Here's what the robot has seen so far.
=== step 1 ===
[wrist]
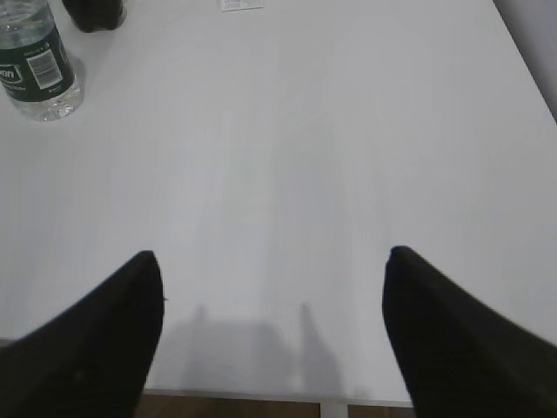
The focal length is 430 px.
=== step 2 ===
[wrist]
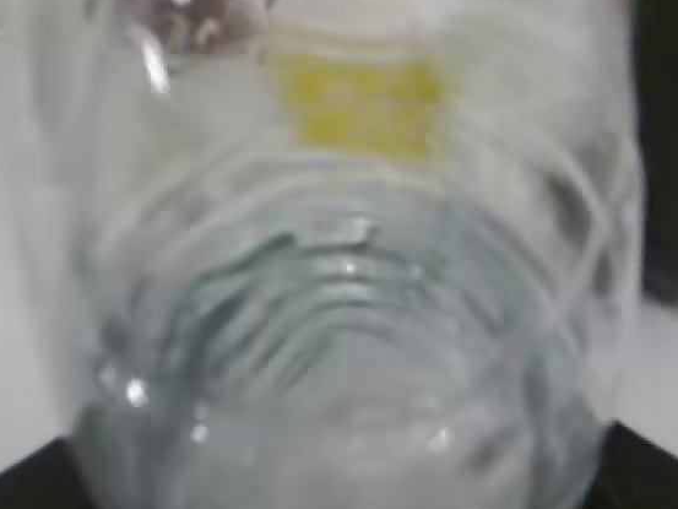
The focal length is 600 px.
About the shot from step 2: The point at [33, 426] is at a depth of 6.0 in.
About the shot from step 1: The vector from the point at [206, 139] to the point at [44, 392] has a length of 12.3 in.
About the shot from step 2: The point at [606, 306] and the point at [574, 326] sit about 0.5 in from each other.
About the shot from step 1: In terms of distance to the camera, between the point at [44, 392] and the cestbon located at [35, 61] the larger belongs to the cestbon located at [35, 61].
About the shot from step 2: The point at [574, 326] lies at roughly 6.7 in from the camera.
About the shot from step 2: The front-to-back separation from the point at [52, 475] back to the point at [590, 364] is 3.5 in.
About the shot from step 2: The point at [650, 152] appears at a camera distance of 5.7 in.
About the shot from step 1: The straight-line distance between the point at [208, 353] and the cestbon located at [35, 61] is 9.7 in.
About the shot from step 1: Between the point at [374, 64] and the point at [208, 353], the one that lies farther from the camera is the point at [374, 64].
